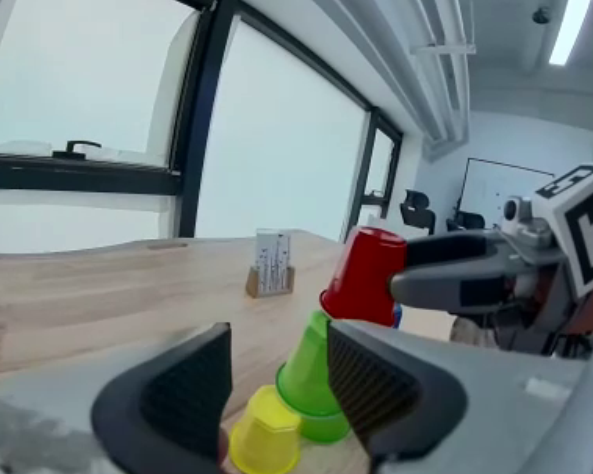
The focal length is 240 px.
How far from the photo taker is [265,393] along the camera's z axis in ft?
0.643

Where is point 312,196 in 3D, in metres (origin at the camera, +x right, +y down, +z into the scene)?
(0.116, -0.291, 1.690)

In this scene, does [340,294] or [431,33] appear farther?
[431,33]

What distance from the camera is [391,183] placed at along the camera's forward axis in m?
2.789

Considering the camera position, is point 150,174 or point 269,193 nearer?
point 150,174

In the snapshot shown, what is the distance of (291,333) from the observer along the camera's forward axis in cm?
40.5

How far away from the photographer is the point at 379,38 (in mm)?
1170

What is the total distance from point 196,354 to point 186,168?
0.913 m

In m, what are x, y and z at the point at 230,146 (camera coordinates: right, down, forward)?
(-0.315, -0.437, 1.055)

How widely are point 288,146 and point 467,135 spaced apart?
2.803 meters

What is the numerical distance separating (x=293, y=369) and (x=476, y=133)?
12.448 ft

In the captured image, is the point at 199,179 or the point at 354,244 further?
the point at 199,179

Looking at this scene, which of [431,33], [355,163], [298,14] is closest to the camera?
[298,14]

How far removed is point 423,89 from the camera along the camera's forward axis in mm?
1739

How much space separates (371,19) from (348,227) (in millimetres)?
1660

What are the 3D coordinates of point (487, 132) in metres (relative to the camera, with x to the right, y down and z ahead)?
(2.610, -1.306, 2.561)

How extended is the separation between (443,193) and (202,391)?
3.690 m

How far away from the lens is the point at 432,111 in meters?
2.156

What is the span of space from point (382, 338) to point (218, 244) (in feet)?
2.304

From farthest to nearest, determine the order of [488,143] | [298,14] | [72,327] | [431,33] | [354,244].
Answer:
[488,143] > [431,33] > [298,14] > [72,327] > [354,244]

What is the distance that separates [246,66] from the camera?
0.951m

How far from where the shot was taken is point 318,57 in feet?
3.990

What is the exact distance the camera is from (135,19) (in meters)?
0.524
